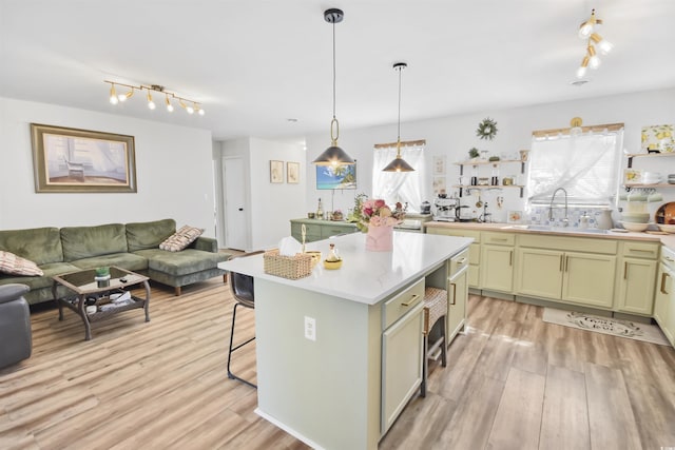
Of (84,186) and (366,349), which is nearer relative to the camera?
(366,349)

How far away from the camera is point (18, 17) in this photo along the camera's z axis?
6.80 ft

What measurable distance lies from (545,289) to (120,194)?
574 centimetres

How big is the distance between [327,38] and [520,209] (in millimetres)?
3388

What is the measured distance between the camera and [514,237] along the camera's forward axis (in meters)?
3.78

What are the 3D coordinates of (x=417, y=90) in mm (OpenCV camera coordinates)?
(849, -1439, 3516)

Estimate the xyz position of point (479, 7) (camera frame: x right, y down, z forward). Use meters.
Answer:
(0.84, -1.29, 1.95)

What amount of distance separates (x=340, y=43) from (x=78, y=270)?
3684 mm

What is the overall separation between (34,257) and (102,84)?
2.20 meters

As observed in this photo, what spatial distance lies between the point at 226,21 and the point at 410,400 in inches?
106

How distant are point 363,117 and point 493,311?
3.09 m

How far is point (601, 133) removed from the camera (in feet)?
12.5

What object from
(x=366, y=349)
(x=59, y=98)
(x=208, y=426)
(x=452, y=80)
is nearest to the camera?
(x=366, y=349)

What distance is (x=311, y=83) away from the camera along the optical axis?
3320mm

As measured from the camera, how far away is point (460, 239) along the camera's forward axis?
116 inches

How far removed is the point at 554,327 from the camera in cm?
321

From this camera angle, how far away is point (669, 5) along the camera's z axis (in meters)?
1.92

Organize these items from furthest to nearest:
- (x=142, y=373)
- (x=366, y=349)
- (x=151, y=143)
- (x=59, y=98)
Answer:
(x=151, y=143)
(x=59, y=98)
(x=142, y=373)
(x=366, y=349)

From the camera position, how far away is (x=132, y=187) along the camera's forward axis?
16.3ft

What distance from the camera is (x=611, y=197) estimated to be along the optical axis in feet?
12.6

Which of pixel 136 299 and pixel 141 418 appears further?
pixel 136 299

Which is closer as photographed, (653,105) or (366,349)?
(366,349)

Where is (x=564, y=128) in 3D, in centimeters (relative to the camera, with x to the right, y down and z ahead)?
(275, -117, 399)
